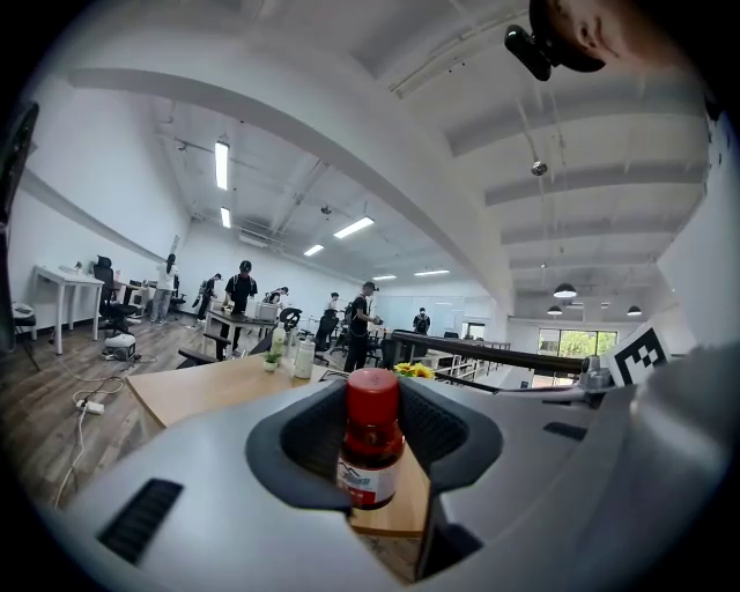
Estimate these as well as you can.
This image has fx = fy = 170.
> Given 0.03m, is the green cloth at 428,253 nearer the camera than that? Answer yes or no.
Not visible.
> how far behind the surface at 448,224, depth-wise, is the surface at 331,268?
About 4.07m.
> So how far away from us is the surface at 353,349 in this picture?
About 2.97m.
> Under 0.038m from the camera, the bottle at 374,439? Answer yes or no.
No.
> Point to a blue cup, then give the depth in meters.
Not in frame.
